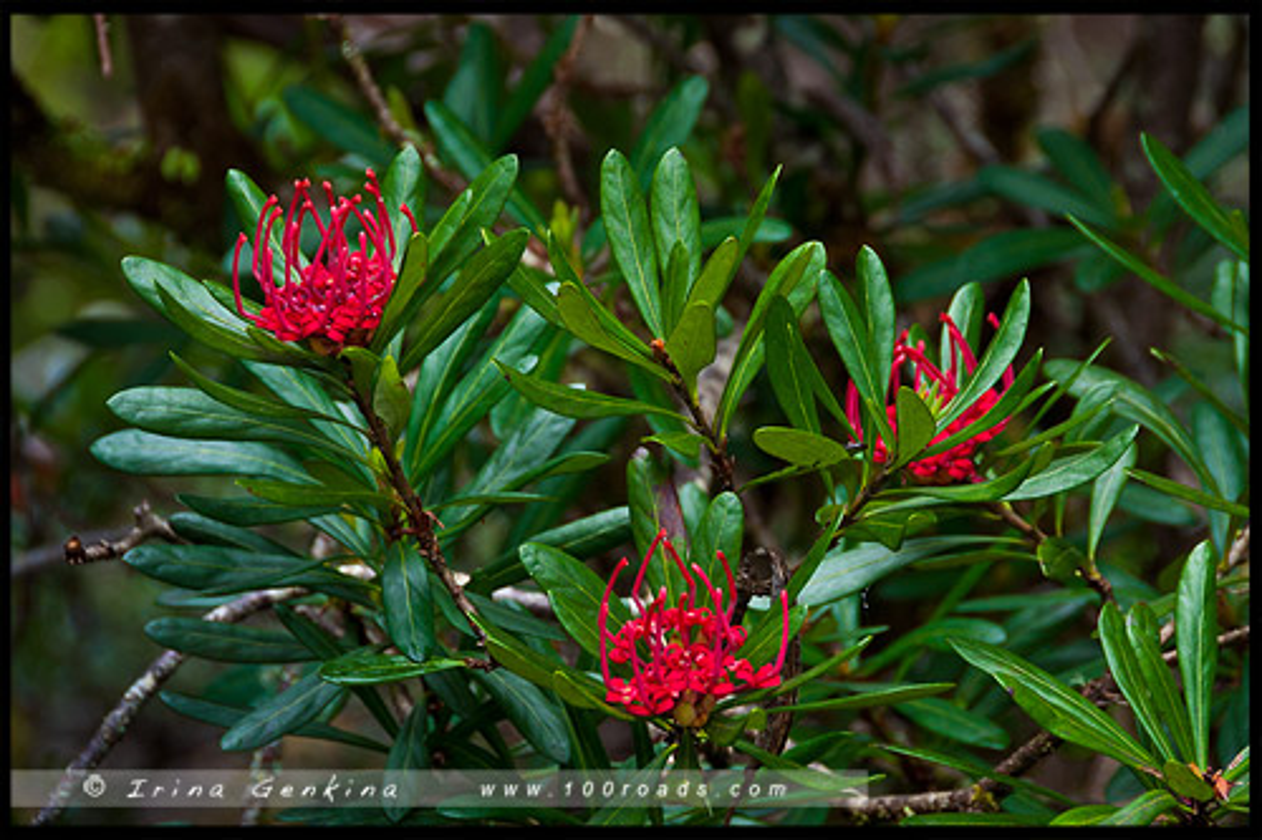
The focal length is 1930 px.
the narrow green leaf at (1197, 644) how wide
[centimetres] 1.4
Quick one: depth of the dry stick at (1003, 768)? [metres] 0.689
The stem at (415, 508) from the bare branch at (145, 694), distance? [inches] 6.4
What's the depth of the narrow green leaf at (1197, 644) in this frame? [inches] 26.3
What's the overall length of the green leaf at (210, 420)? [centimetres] 8.4
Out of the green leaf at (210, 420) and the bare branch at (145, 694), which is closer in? green leaf
